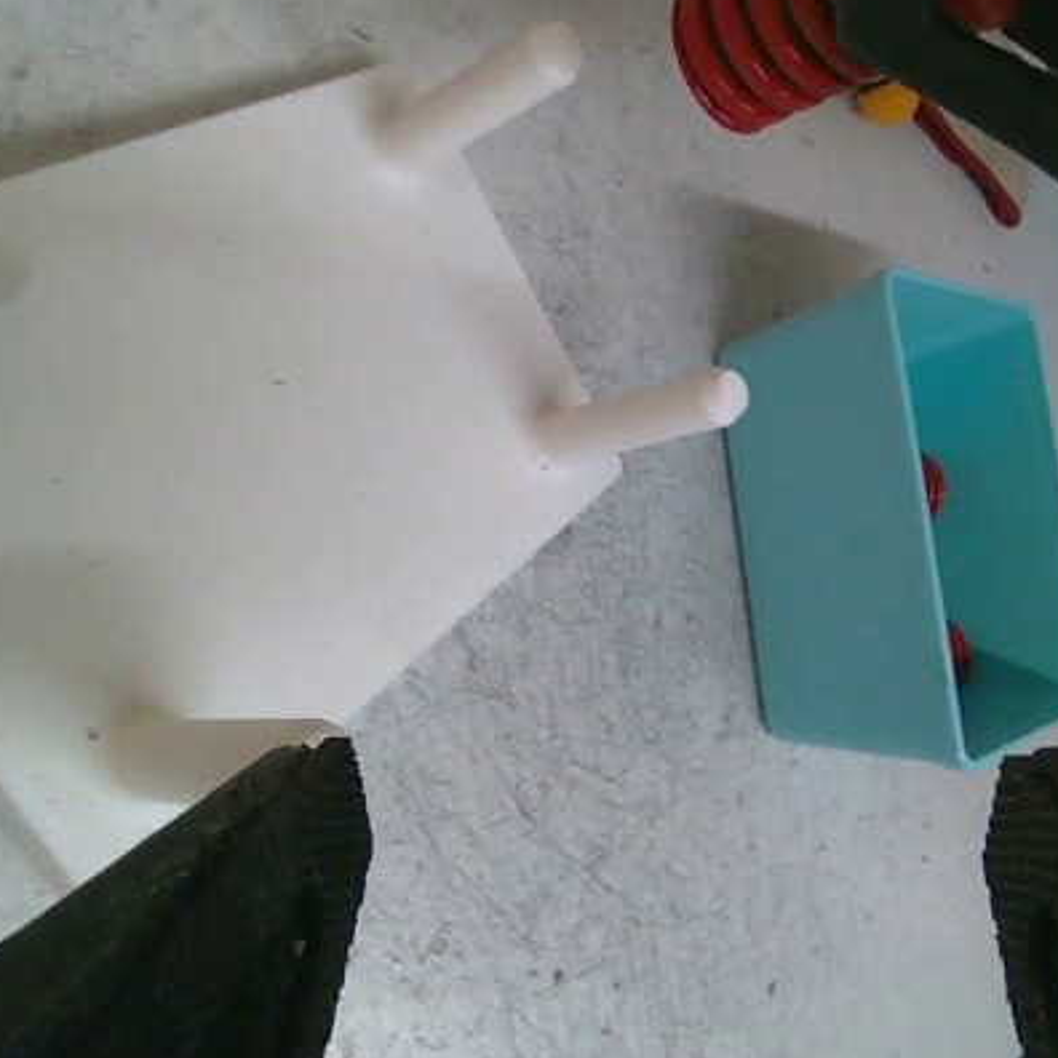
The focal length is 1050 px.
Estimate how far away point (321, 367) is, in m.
0.221
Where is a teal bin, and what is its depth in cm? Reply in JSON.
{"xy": [869, 602], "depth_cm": 30.2}
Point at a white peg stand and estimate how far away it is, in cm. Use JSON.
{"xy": [188, 412], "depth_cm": 19.8}
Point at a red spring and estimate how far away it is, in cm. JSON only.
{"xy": [762, 60], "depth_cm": 16.7}
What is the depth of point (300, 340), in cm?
21.9
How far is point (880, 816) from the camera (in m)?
0.374
